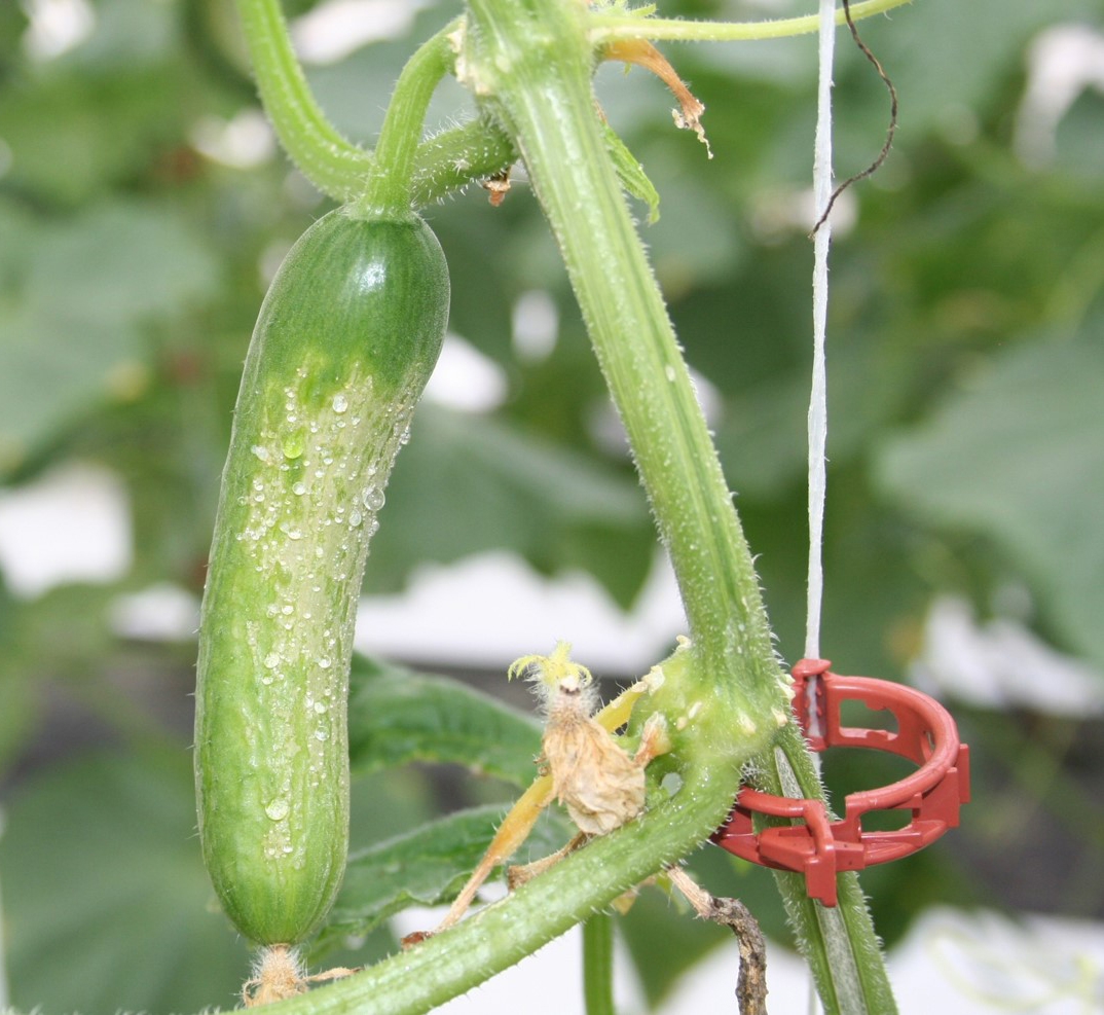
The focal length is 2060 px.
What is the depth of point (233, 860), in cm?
27.1
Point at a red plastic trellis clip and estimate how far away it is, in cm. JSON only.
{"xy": [906, 794], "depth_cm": 24.7}
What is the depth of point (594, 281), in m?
0.247
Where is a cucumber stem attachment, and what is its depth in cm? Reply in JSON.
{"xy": [405, 129], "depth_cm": 26.2}
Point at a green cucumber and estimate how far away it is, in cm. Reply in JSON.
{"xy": [304, 556], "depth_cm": 27.4}
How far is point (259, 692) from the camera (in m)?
0.270
